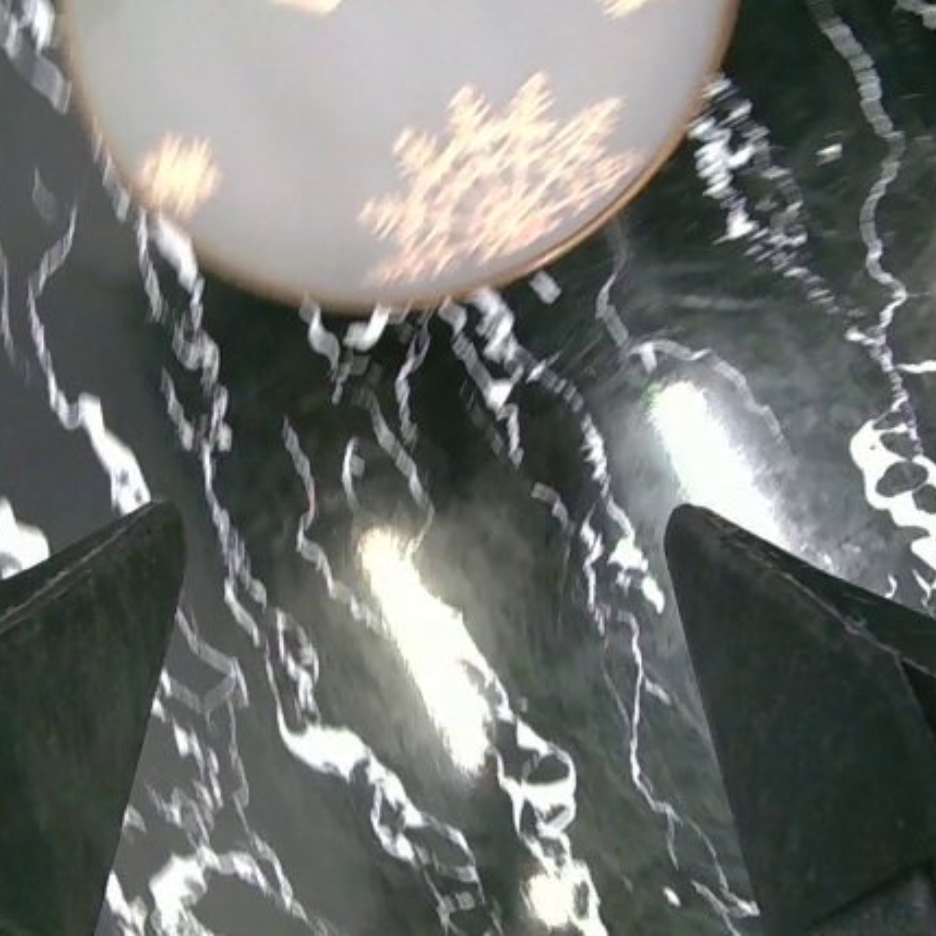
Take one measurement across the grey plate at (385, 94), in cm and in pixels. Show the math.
Actual size ≈ 19.8 cm
Edge pixels: (79, 98), (699, 98)
Size in the image = 699 − 79 = 620 px
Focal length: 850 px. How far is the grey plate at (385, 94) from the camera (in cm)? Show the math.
Depth = focal length × actual size / size in the image = 850 × 19.8 / 620 = 27.1 cm
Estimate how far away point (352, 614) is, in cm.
30.3
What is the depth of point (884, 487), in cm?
27.9
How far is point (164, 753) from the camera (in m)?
0.312
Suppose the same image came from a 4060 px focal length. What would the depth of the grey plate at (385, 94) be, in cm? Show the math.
Depth = focal length × actual size / size in the image = 4060 × 19.8 / 620 = 129.7 cm
